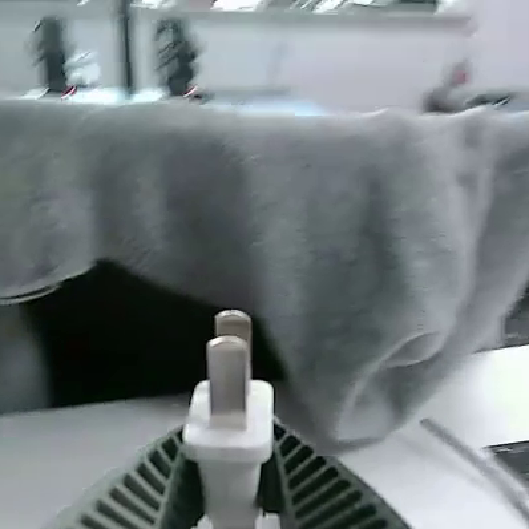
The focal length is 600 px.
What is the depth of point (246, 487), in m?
0.117
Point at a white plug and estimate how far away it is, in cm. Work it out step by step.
Pixel: (227, 436)
Edges: (183, 446), (269, 458)
Apparent size = √((269 - 183)² + (458 - 446)²) = 87 px
Real size ≈ 1.6 cm
Depth = focal length · real size / apparent size = 600 · 1.6 / 87 = 11.0 cm
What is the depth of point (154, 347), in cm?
48.6
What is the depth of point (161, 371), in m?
0.489
